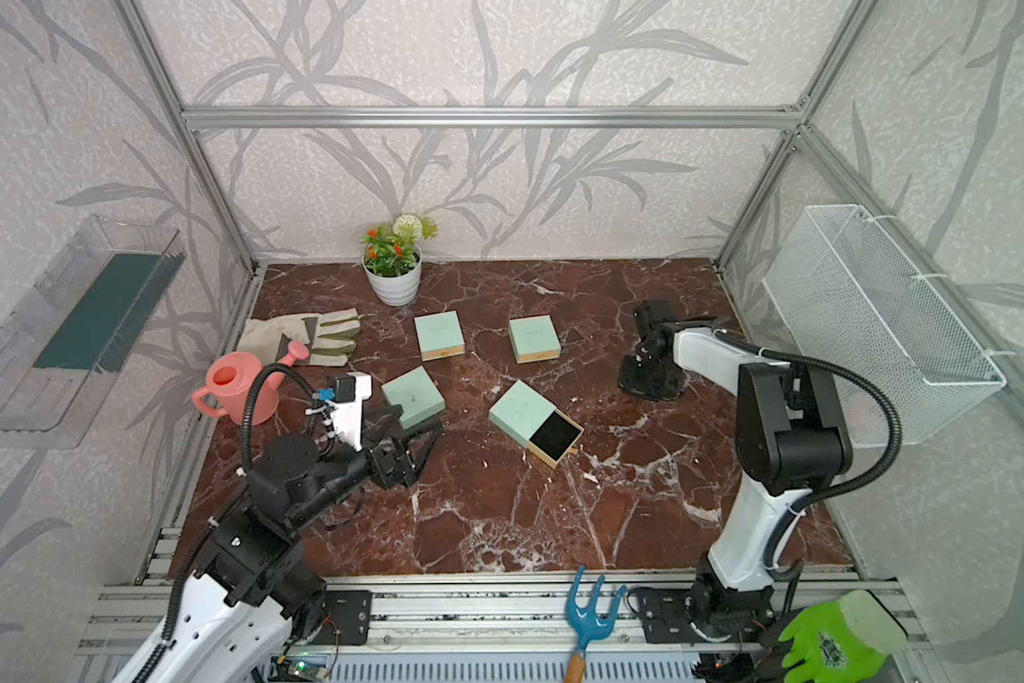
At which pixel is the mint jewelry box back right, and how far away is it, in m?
(535, 339), 1.055 m
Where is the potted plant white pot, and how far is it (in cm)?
(403, 289), 109.5 cm
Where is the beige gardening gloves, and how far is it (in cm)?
(329, 337), 107.6 cm
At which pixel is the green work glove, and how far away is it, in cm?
(839, 644), 71.5 cm
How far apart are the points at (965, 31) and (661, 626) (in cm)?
93.5
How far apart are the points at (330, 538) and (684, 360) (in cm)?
63.4
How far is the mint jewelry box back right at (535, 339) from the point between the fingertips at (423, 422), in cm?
43.1
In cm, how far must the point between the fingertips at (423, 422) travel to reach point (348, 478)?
13.1
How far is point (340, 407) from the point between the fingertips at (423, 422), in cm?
13.2
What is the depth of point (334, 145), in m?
1.028
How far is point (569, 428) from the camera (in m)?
0.933
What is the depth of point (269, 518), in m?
0.555
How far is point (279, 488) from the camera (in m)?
0.504
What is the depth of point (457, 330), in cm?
105.9
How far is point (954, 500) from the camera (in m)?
0.694
